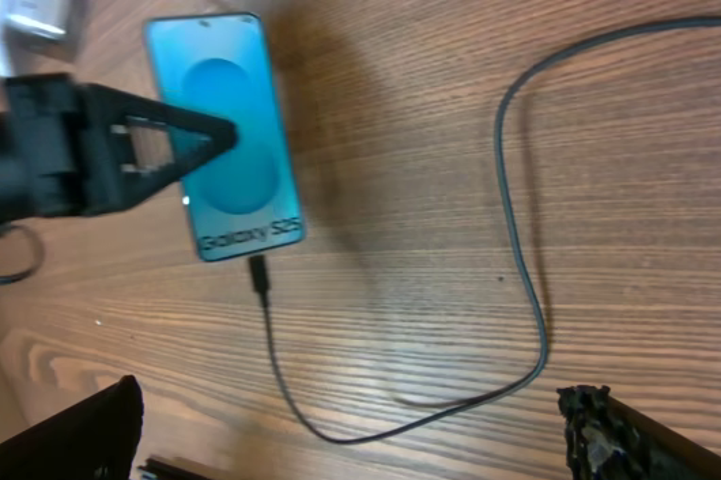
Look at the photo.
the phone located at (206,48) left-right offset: left: 9 centimeters
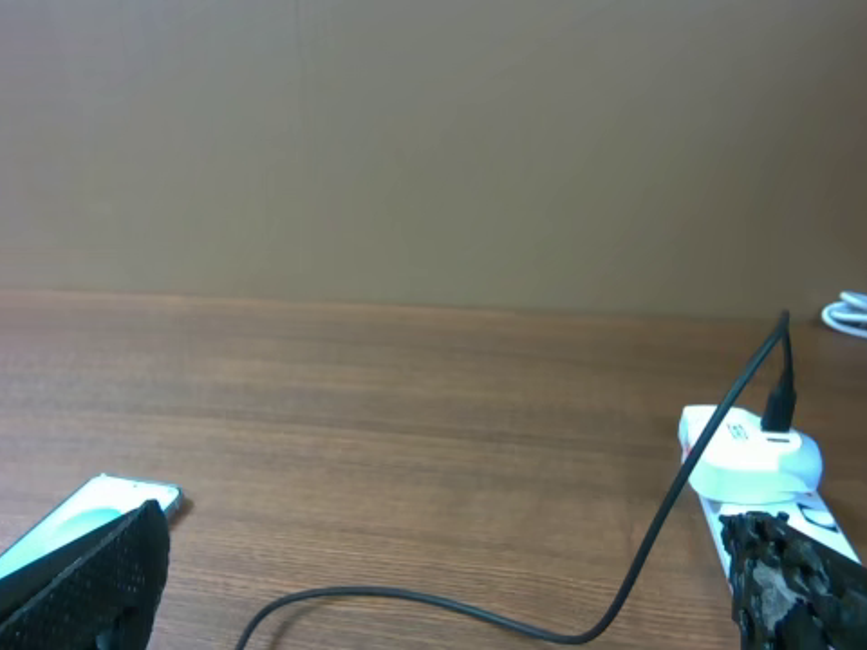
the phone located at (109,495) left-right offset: left: 21 centimeters
